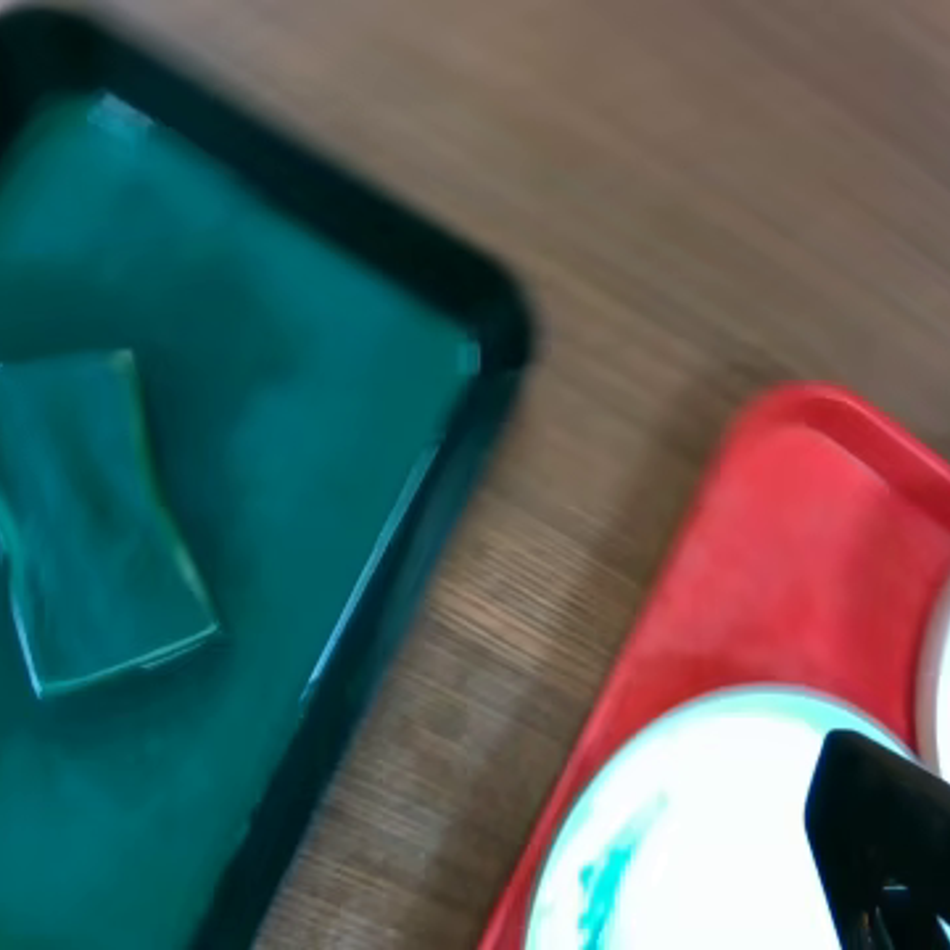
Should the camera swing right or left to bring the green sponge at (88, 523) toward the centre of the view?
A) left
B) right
A) left
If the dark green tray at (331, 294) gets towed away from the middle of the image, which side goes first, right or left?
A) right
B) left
B) left
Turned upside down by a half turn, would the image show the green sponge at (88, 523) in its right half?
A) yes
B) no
A) yes
